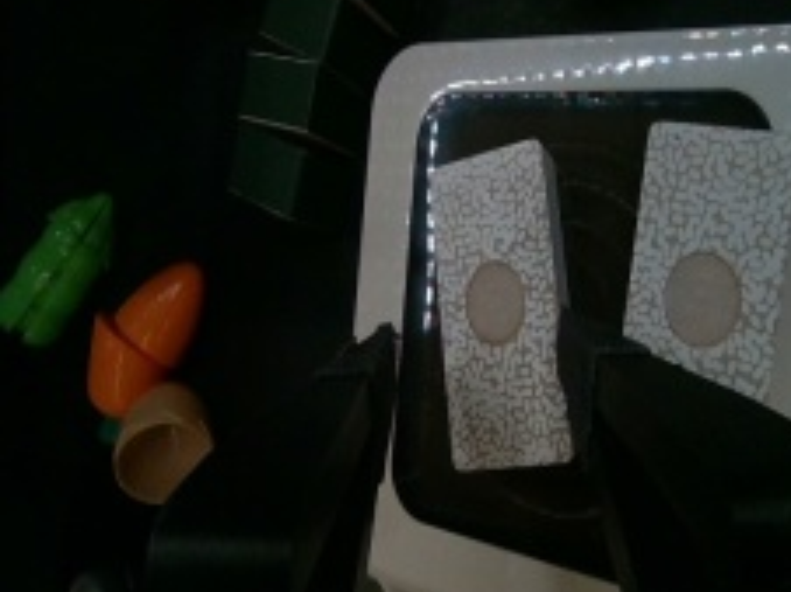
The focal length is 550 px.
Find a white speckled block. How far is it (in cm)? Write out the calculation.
Pixel: (498, 257)
Edges: (443, 311), (565, 300)
Size in the image = √((565 - 443)² + (311 - 300)²) = 122 px
True size ≈ 3.7 cm
Depth = focal length · true size / size in the image = 550 · 3.7 / 122 = 16.7 cm
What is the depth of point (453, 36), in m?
0.230
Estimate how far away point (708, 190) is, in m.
0.141
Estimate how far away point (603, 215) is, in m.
0.174
